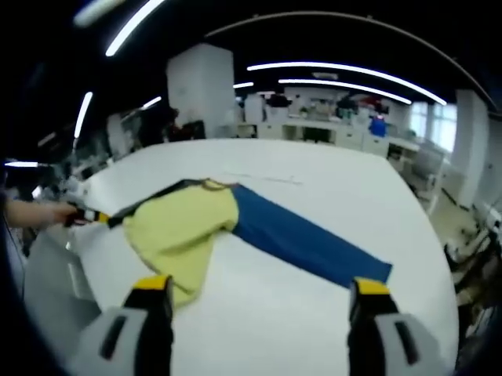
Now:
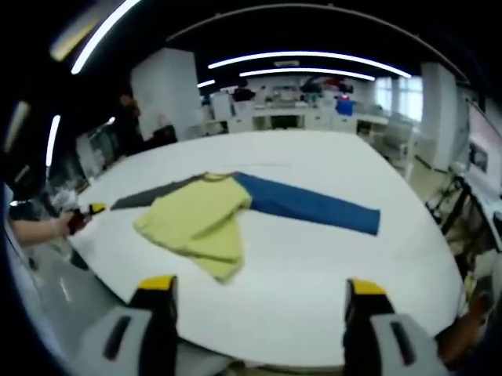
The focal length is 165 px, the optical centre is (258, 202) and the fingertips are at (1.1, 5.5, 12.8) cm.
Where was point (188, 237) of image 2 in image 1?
[158, 250]
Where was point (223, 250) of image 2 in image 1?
[185, 276]
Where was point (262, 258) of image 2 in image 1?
[221, 297]
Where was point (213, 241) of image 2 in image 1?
[180, 262]
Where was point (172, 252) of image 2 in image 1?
[142, 261]
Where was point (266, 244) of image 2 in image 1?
[231, 283]
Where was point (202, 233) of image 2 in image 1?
[173, 250]
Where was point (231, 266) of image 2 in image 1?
[186, 297]
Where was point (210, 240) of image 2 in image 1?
[178, 260]
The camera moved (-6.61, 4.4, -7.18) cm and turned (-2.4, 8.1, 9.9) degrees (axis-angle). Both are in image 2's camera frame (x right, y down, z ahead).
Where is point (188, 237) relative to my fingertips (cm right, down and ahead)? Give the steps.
In image 1: (158, 250)
Lens distortion: too large to triangulate
Depth by eye ≈ 31.8 cm
Right of the camera ≈ -14.6 cm
Down from the camera ≈ 7.5 cm
From the fingertips = (right, down, depth) - fingertips = (-14.6, 7.5, 31.8) - (1.1, 5.5, 12.8) = (-15.7, 2.0, 19.0) cm
Between the fingers? no
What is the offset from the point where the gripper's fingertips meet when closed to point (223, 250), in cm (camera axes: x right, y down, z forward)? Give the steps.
In image 1: (185, 276)
Lens distortion: too large to triangulate
Depth by eye ≈ 29.1 cm
Right of the camera ≈ -6.4 cm
Down from the camera ≈ 8.9 cm
From the fingertips = (right, down, depth) - fingertips = (-6.4, 8.9, 29.1) - (1.1, 5.5, 12.8) = (-7.5, 3.4, 16.3) cm
Between the fingers? no
